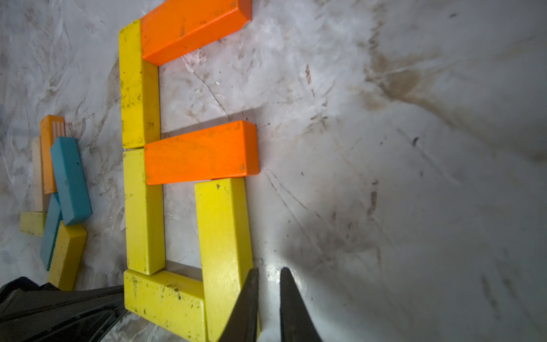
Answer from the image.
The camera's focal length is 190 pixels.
<question>side-to-side offset of the orange block at (181,25) from fingertips
A: right: 0.058 m
B: left: 0.058 m</question>
<answer>B</answer>
<question>How far apart are the jaw tips and the yellow wooden plank at (145,234)?
A: 0.214 m
B: 0.105 m</question>
<answer>B</answer>
<question>gripper pushed 0.038 m where it points... still short of the orange block at (181,25)?
A: No
B: Yes</question>
<answer>B</answer>
